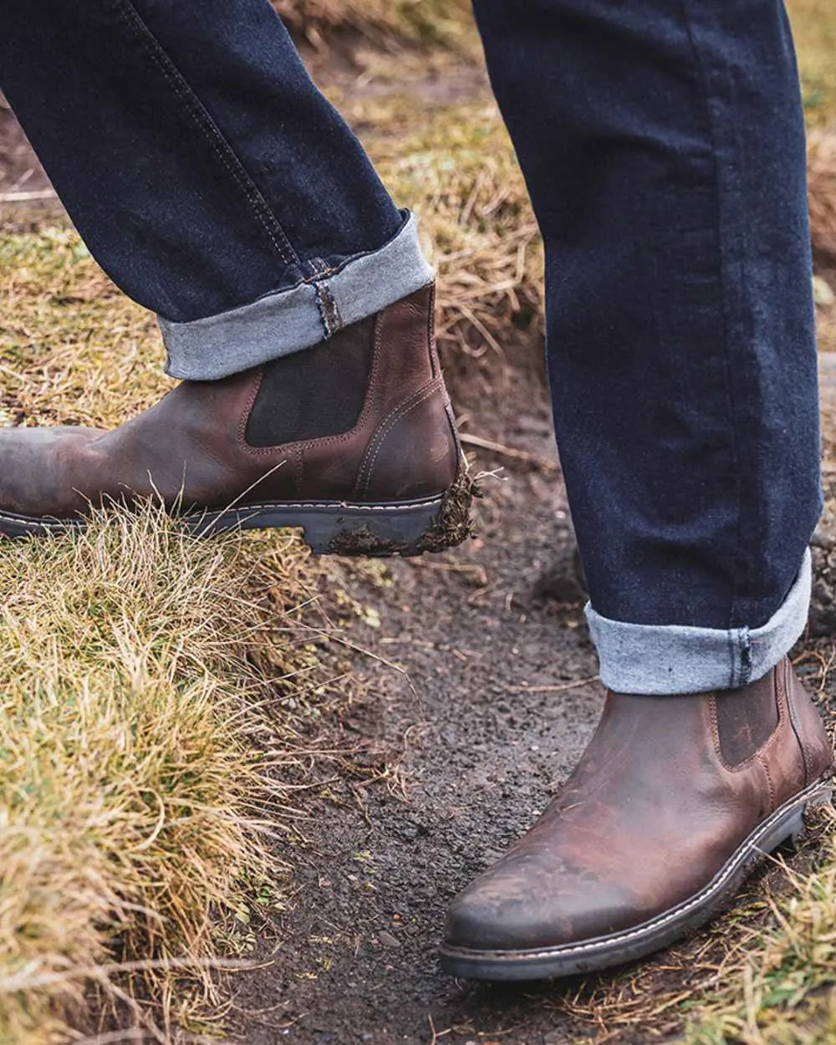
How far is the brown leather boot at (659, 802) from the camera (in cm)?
174.9
